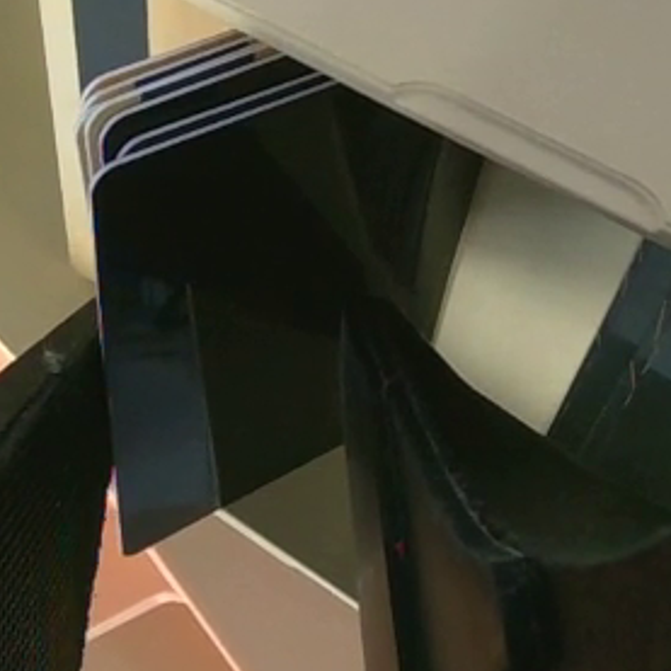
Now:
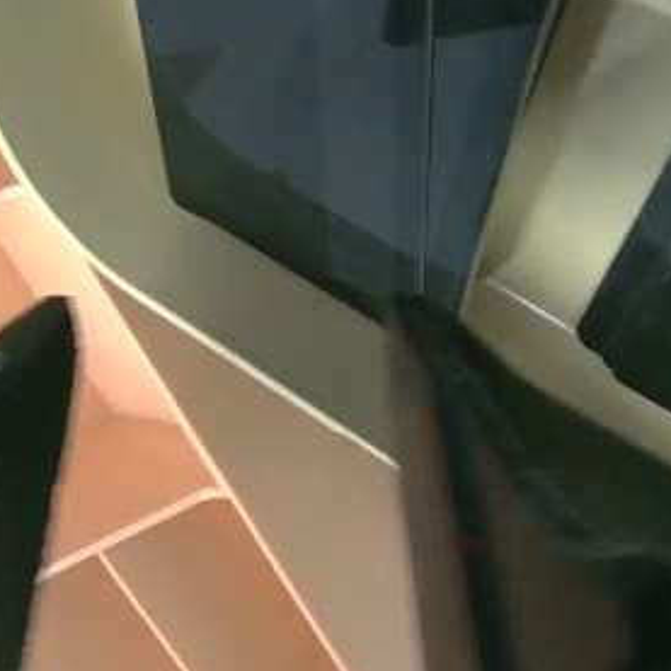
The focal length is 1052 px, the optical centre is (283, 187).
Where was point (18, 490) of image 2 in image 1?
on the gripper
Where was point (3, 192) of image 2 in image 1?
out of view
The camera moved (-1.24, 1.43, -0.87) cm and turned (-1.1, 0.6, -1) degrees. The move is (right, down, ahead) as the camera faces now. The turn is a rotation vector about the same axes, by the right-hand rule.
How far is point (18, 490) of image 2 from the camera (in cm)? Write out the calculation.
Same point in image 1: it moves with the camera, so can't triangulate
Depth by eye ≈ 10.9 cm
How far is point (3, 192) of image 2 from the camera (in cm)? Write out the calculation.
Same point in image 1: out of view, so can't triangulate
Depth by eye ≈ 20.2 cm
